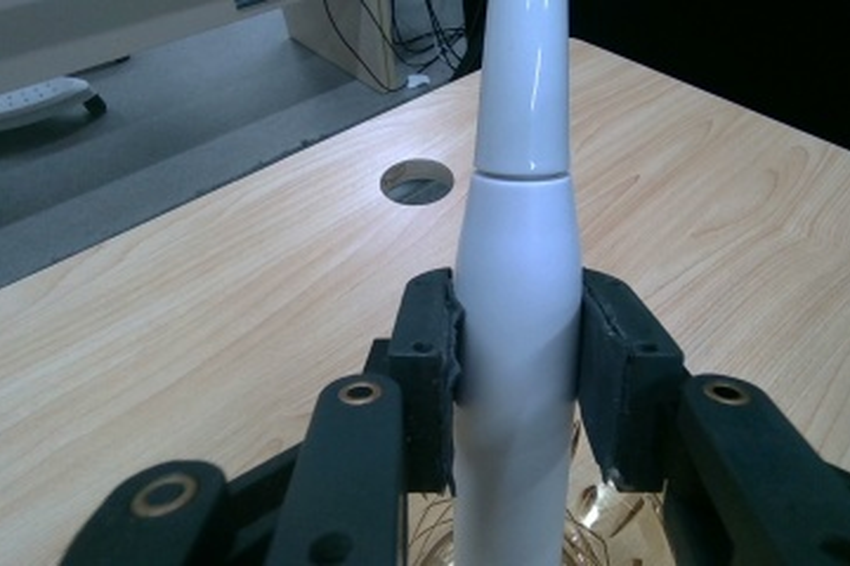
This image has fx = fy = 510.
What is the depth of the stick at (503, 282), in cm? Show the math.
True size ≈ 2.2 cm
Edges: (456, 282), (579, 283)
Apparent size = √((579 - 456)² + (283 - 282)²) = 123 px
Depth = focal length × true size / apparent size = 510 × 2.2 / 123 = 9.1 cm
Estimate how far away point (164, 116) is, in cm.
144.1
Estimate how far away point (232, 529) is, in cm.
6.2
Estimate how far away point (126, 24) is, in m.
1.013
